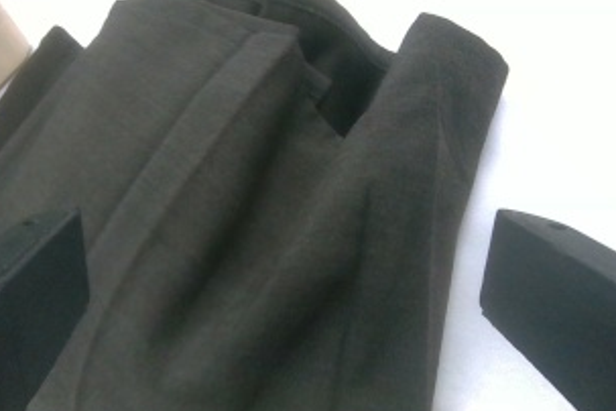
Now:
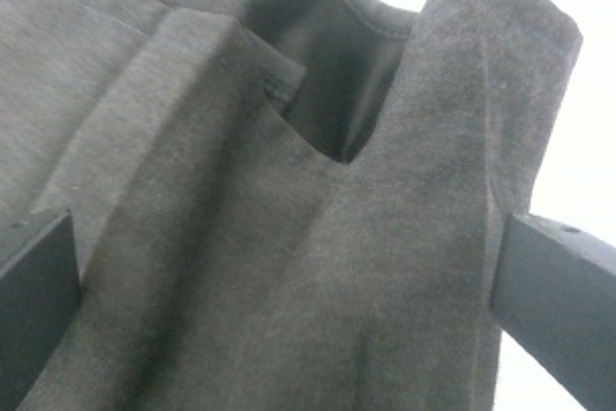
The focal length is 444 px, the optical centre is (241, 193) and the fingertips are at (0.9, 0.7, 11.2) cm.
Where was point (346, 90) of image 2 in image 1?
[356, 101]
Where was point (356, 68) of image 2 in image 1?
[363, 87]
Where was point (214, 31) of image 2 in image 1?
[282, 44]
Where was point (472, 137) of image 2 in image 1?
[429, 99]
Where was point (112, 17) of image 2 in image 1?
[217, 36]
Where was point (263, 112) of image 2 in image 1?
[304, 103]
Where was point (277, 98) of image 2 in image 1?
[312, 97]
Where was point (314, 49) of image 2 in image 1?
[337, 71]
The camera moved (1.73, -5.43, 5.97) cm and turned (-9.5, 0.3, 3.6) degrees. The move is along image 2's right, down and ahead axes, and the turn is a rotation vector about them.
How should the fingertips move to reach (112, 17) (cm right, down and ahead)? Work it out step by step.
Match in image 1: (217, 36)
Lens distortion: small
Corrected for the turn = (217, 36) rotated by (9.5, -0.3, -3.6) degrees = (200, -51)
Shift in x = 200 - 112 = 88 px
Pixels from centre = 200 - 241 = -41 px
Depth = (focal length * move right - pixels from centre * move ahead) / shift = (444 * 1.73 - (-41) * 5.97) / 88 = (768.12 - (-244.77)) / 88 = 1012.89 / 88 = 11.5 cm
Right of the camera = (x - centre x) * depth / focal length = (112 - 241) * 11.5 / 444 = -3.3 cm
Down from the camera = (y - centre y) * depth / focal length = (17 - 193) * 11.5 / 444 = -4.6 cm
From the fingertips = (right, down, depth) - fingertips = (-3.3, -4.6, 11.5) - (0.9, 0.7, 11.2) = (-4.2, -5.3, 0.3) cm
Would closing now pinch that exact spot? no
